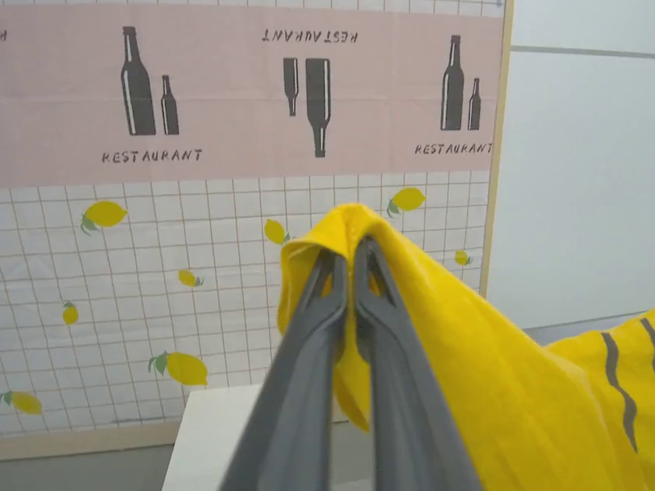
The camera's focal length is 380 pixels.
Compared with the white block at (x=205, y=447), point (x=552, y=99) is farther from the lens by 23 cm.
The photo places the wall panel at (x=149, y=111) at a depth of 66 cm.
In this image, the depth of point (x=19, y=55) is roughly 59 cm.
